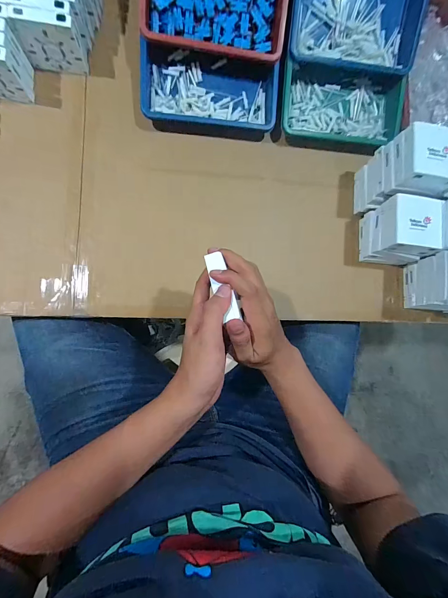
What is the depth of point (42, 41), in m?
0.435
